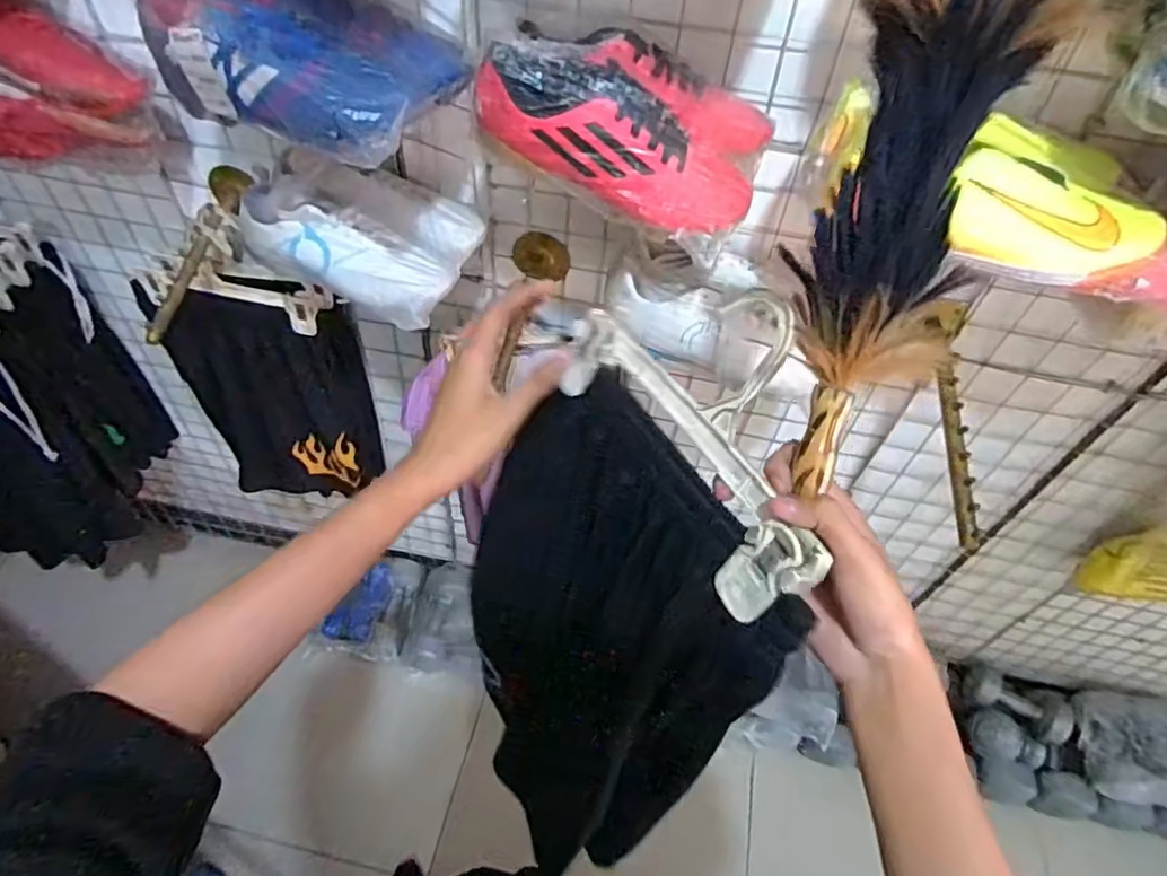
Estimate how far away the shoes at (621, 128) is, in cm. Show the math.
Edge pixels: (484, 51), (751, 200)
Actual size ~ 26.9 cm
Size in pixels = sqrt((751 - 484)**2 + (200 - 51)**2) = 306 px
Focal length ~ 670 px
Depth = focal length * actual size / size in pixels = 670 * 26.9 / 306 = 58.9 cm
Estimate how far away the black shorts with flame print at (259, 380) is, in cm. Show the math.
Edge pixels: (162, 345), (362, 345)
Actual size ~ 32.0 cm
Size in pixels = 362 - 162 = 200 px
Depth = focal length * actual size / size in pixels = 670 * 32.0 / 200 = 107.2 cm
